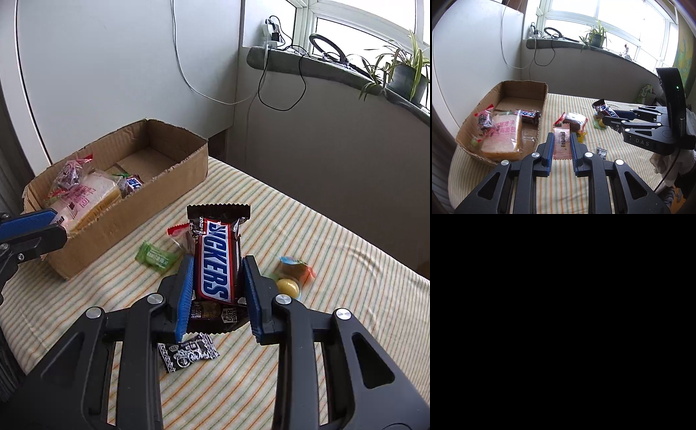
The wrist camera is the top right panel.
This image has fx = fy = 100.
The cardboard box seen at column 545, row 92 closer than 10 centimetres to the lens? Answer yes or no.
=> no
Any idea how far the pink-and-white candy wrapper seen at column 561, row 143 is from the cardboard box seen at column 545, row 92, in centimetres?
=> 20.3 centimetres
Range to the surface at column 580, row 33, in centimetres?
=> 109.7 centimetres
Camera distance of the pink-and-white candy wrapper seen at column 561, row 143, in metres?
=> 0.105 metres
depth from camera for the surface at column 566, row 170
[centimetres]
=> 17.4 centimetres
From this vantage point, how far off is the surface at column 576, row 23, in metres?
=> 1.004 metres
